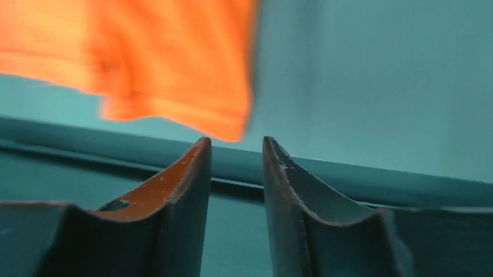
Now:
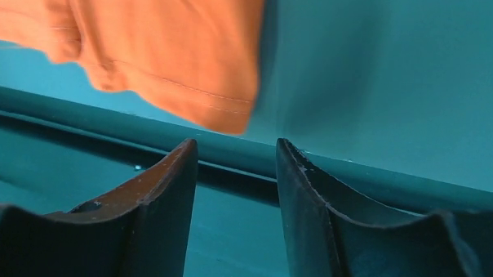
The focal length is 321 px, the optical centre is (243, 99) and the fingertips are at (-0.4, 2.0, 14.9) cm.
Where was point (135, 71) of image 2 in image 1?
[157, 96]
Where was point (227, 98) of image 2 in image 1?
[226, 113]
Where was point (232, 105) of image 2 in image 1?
[230, 118]
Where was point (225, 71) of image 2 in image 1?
[225, 93]
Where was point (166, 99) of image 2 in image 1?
[181, 116]
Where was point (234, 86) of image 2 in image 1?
[232, 103]
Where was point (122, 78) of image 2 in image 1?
[146, 102]
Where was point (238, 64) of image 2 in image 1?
[235, 87]
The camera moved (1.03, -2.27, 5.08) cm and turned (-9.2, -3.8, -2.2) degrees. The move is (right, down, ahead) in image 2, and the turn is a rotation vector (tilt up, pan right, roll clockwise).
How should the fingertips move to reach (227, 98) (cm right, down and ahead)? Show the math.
Match in image 1: (226, 113)
Lens distortion: small
Without the rotation = (226, 113) rotated by (9.2, 3.8, 2.2) degrees = (248, 61)
Shift in y = 61 − 98 = -37 px
Pixels from centre = 61 − 99 = -38 px
Depth = (focal length × move down − pixels from centre × move ahead) / shift = (321 × (-2.27) − (-38) × 5.08) / (-37) = (-728.67 − (-193.04)) / (-37) = -535.63 / (-37) = 14.5 cm
Right of the camera = (x − centre x) × depth / focal length = (227 − 243) × 14.5 / 321 = -0.7 cm
Down from the camera = (y − centre y) × depth / focal length = (98 − 99) × 14.5 / 321 = 0.0 cm
Offset = (right, down, depth) − fingertips = (-0.7, 0.0, 14.5) − (-0.4, 2.0, 14.9) = (-0.3, -2.0, -0.4) cm
Would the fingertips close on that exact spot? maybe
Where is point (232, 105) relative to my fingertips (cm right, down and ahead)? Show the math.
Match in image 1: (230, 118)
Lens distortion: small
Without the rotation = (230, 118) rotated by (9.2, 3.8, 2.2) degrees = (252, 66)
Shift in y = 66 − 105 = -39 px
Pixels from centre = 66 − 99 = -33 px
Depth = (focal length × move down − pixels from centre × move ahead) / shift = (321 × (-2.27) − (-33) × 5.08) / (-39) = (-728.67 − (-167.64)) / (-39) = -561.03 / (-39) = 14.4 cm
Right of the camera = (x − centre x) × depth / focal length = (232 − 243) × 14.4 / 321 = -0.5 cm
Down from the camera = (y − centre y) × depth / focal length = (105 − 99) × 14.4 / 321 = 0.3 cm
Offset = (right, down, depth) − fingertips = (-0.5, 0.3, 14.4) − (-0.4, 2.0, 14.9) = (-0.1, -1.7, -0.5) cm
Would the fingertips close on that exact spot? maybe
